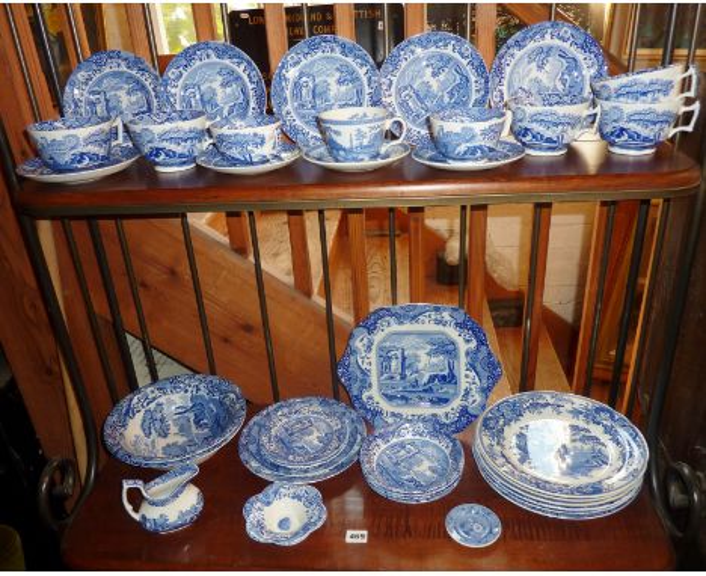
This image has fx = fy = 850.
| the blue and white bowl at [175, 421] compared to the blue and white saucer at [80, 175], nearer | the blue and white saucer |
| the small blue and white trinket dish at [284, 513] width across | 0.1 meters |
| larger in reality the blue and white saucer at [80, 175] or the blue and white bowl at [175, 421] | the blue and white bowl |
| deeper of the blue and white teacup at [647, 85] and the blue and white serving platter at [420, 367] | the blue and white serving platter |
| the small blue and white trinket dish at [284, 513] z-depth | 1.3 meters |
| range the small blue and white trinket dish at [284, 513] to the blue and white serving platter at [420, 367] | 0.3 meters |
